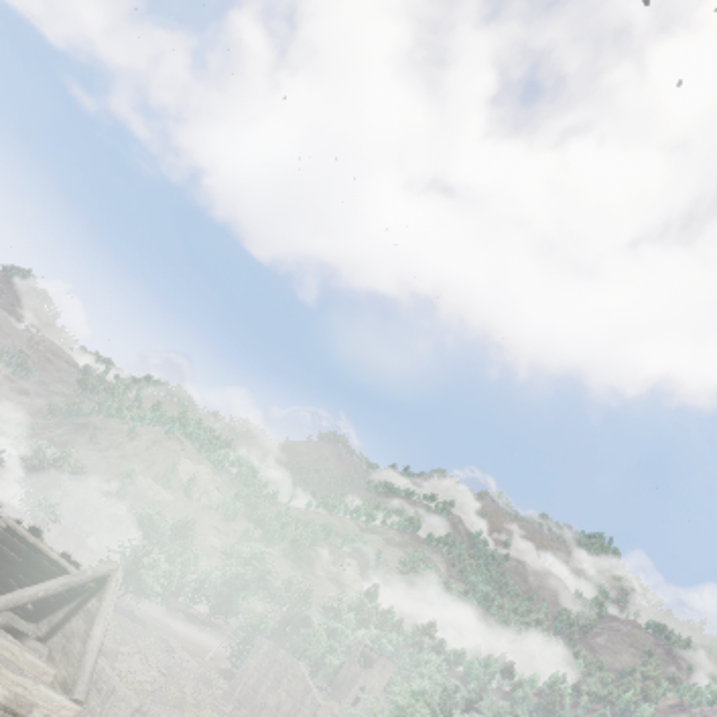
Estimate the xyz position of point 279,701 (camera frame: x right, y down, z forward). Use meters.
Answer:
(-6.47, 28.29, 51.34)

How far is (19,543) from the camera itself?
20.6 metres

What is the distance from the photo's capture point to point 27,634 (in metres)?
19.4

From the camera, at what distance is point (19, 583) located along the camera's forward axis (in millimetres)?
22024

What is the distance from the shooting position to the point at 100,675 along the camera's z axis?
32909 mm

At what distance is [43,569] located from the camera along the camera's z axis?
21.0 m

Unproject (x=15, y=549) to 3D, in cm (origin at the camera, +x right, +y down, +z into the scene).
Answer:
(-1134, 643, 2093)

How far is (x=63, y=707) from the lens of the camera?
52.2ft

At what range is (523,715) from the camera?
71043 millimetres

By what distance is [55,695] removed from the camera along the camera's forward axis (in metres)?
15.8

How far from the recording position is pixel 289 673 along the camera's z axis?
172ft
